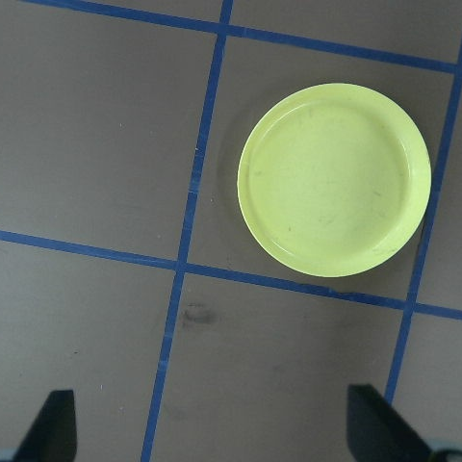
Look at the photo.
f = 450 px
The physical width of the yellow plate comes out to 7.2 in.
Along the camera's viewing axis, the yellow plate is 17.2 in out.
